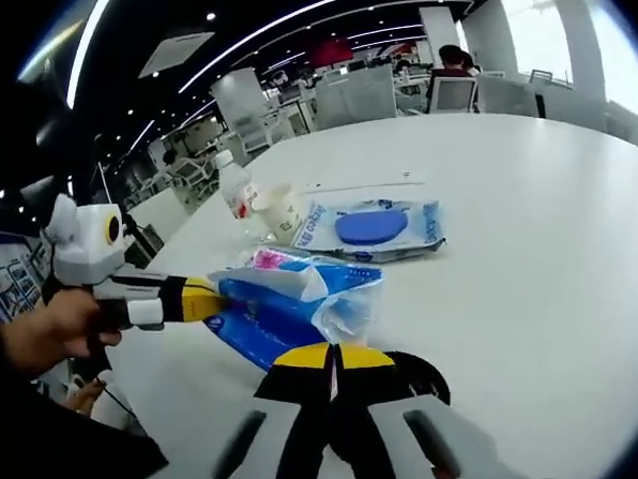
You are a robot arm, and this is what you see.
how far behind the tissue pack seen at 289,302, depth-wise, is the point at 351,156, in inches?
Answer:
18.1 inches
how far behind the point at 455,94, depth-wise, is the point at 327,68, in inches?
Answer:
54.4 inches
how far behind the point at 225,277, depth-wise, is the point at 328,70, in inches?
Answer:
99.6 inches
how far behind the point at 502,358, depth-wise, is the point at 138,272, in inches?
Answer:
1.6 inches
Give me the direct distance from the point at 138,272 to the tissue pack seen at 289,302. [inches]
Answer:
6.9 inches
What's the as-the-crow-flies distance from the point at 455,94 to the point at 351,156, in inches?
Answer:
59.5 inches
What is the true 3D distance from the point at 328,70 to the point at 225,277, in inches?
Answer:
142.3 inches
